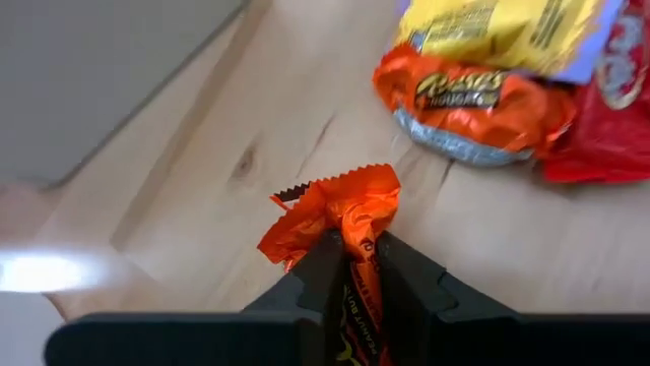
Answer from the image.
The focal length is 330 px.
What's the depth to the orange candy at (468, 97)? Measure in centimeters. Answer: 11.8 cm from the camera.
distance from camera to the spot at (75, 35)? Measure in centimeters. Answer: Maybe 13.2 cm.
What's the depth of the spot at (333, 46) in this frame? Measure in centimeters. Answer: The camera is 16.0 cm from the spot at (333, 46).
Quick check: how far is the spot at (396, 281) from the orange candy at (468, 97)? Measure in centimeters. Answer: Roughly 7.6 cm.
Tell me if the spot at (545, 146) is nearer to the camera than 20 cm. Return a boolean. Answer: true
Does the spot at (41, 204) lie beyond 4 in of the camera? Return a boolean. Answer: true
